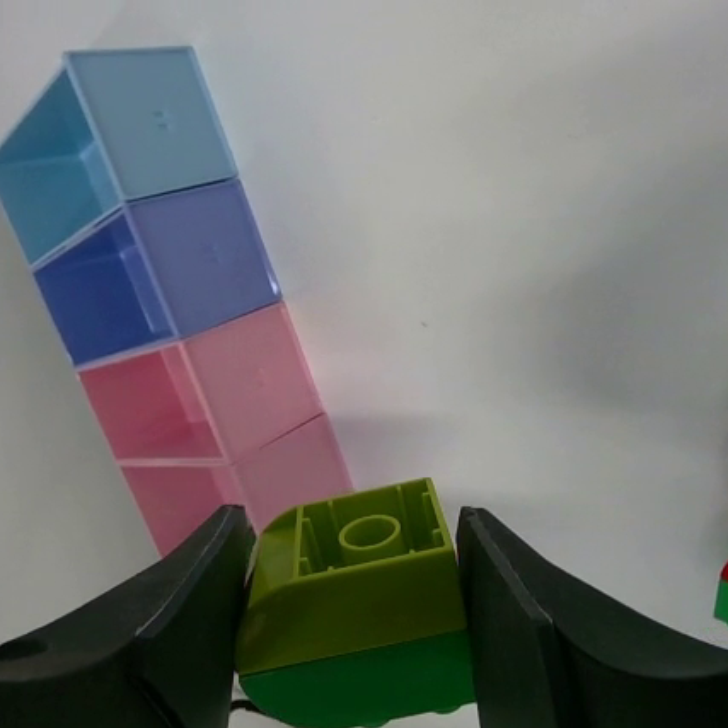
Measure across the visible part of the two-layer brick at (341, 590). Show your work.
Actual size ≈ 4.8 cm
Edges: (324, 501), (369, 727)
Size in pixels = √((369 - 324)² + (727 - 501)²) = 230 px
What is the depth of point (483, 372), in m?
0.324
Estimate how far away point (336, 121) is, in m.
0.323
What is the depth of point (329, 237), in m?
0.357
